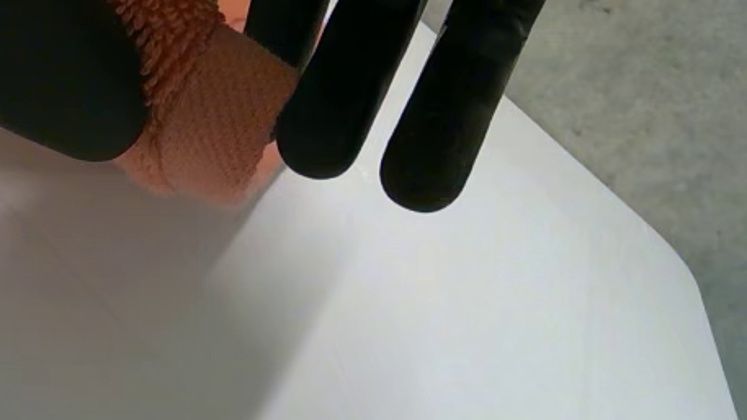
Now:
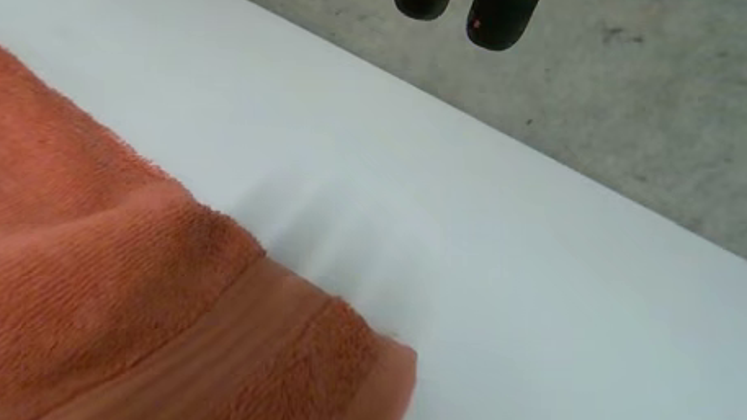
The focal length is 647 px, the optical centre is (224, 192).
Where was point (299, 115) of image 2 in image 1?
out of view
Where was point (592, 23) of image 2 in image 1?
out of view
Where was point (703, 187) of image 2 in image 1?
[624, 149]
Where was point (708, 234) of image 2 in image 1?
[617, 190]
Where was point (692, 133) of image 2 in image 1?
[627, 101]
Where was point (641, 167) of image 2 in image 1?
[580, 122]
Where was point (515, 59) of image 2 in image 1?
hidden
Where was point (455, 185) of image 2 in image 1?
hidden
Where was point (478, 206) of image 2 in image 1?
hidden
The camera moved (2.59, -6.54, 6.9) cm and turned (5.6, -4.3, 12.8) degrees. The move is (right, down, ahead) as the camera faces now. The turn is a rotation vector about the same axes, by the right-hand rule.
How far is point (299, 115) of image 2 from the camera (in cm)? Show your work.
Match in image 1: out of view, so can't triangulate
Estimated depth ~ 43.3 cm
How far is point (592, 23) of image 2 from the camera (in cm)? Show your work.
Match in image 1: out of view, so can't triangulate
Estimated depth ~ 49.3 cm
